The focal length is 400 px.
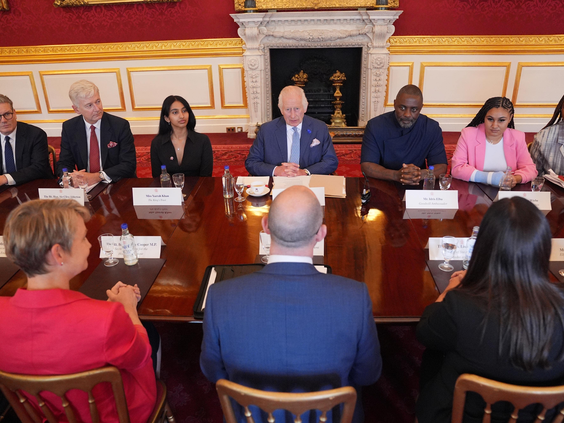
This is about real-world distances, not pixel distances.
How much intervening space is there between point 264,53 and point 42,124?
356cm

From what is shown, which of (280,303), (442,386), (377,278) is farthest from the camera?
(377,278)

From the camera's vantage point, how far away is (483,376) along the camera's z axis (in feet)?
3.76

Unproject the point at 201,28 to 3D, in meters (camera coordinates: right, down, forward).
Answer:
(-1.09, -2.50, 5.43)

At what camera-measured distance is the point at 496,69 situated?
535cm

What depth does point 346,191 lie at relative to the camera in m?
2.38

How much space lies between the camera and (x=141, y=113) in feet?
19.7

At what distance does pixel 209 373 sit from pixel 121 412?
27 centimetres

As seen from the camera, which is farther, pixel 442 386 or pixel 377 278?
pixel 377 278

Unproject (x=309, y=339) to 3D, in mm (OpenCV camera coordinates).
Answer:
(74, 342, 1052)

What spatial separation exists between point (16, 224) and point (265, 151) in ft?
6.51

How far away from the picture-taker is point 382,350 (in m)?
2.11

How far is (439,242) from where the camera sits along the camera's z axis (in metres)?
1.66

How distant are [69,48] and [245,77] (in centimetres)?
249

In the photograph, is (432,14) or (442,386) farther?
(432,14)

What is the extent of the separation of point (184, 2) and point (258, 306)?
5.35 m

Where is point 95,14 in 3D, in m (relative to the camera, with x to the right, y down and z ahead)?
(-2.52, -2.68, 5.43)

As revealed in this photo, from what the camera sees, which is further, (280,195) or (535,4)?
(535,4)

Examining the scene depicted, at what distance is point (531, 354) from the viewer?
105cm

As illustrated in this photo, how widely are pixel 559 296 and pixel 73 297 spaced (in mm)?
1358

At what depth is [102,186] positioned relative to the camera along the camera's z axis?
2.60 metres

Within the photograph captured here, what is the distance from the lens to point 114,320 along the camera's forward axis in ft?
3.67

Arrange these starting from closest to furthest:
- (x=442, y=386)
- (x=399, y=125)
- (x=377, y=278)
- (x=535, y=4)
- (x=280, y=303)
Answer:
(x=280, y=303) → (x=442, y=386) → (x=377, y=278) → (x=399, y=125) → (x=535, y=4)
